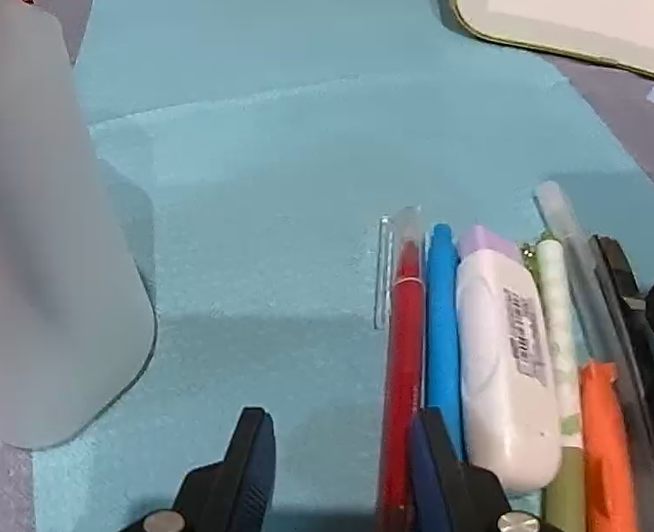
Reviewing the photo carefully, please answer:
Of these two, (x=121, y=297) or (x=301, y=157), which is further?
(x=301, y=157)

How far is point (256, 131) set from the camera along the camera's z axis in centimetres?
20.9

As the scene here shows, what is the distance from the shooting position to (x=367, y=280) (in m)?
0.164

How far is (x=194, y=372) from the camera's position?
0.143m

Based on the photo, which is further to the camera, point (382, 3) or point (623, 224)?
point (382, 3)

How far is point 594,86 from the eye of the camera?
9.72 inches

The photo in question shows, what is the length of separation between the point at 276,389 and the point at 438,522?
0.228 feet

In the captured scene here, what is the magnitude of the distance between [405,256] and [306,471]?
7.4 cm

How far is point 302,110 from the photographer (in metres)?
0.218

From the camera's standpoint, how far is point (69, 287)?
4.08 inches

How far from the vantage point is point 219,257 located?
0.551 ft

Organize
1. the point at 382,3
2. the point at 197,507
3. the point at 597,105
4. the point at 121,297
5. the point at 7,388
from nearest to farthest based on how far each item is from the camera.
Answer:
the point at 197,507 → the point at 7,388 → the point at 121,297 → the point at 597,105 → the point at 382,3

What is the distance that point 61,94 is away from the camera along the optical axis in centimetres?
8.6

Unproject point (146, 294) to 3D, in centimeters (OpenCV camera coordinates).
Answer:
(-5.2, 0.8, 14.7)

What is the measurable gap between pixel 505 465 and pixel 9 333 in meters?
0.113

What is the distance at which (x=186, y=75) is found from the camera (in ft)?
0.774

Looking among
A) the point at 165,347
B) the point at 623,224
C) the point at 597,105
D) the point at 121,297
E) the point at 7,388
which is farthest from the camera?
the point at 597,105

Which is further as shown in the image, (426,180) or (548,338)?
(426,180)

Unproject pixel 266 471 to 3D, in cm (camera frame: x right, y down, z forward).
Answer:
(-1.3, 4.4, 10.6)

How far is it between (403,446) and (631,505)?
64 mm

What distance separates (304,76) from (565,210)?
131mm

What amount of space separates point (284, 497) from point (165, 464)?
0.106 feet

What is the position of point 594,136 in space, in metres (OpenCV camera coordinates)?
(0.124, -0.062, 0.219)
